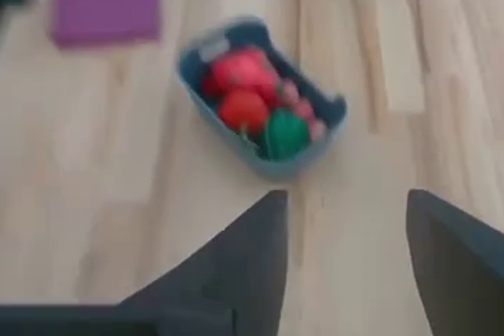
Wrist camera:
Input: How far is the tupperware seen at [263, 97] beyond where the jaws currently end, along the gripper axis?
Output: approx. 0.318 meters
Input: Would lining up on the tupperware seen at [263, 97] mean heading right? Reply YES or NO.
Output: NO
